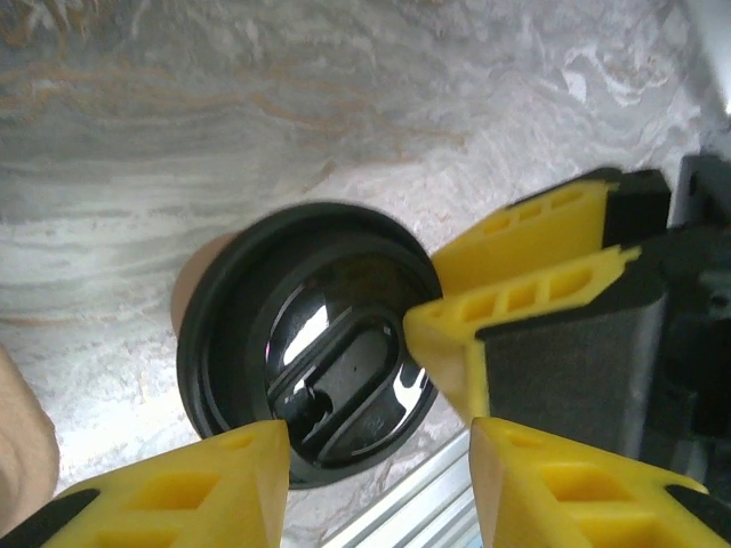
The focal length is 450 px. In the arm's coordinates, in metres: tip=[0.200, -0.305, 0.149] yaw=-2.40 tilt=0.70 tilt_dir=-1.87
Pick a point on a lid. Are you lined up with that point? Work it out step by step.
Lid: at (292, 331)
Where the gripper would land if it went straight down: (308, 397)
Error right in the picture: about -0.004 m
Error up in the picture: about 0.018 m
Picture right, in the arm's axes = (cos(yaw), sin(yaw)) = (cos(-2.40), sin(-2.40)) = (-0.737, -0.675)
Picture up, in the arm's axes = (-sin(yaw), cos(yaw)) = (0.675, -0.737)
Move = error right * picture right + error up * picture up = -0.004 * (-0.737, -0.675) + 0.018 * (0.675, -0.737) = (0.015, -0.011) m
Goal = tip + move = (0.200, -0.305) + (0.015, -0.011) = (0.215, -0.316) m
Distance to move = sqrt(0.015^2 + (-0.011)^2) = 0.019 m
Lined up (within 0.02 m)? 0.019 < 0.02, so yes
